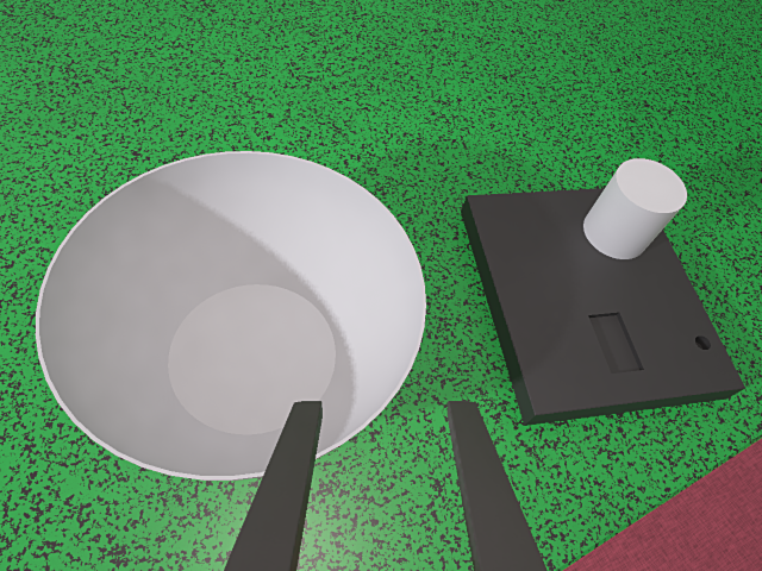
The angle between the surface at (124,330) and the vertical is 32 degrees.
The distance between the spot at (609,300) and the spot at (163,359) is 10.3 inches.
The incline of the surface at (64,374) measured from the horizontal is 72 degrees.
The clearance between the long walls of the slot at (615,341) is 0.8 inches.
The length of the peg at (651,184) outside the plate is 1.8 inches.
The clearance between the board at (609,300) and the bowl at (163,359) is 2.9 inches.
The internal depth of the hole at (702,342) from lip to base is 0.3 inches.
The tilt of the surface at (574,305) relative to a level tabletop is 0 degrees.
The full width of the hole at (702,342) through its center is 0.4 inches.
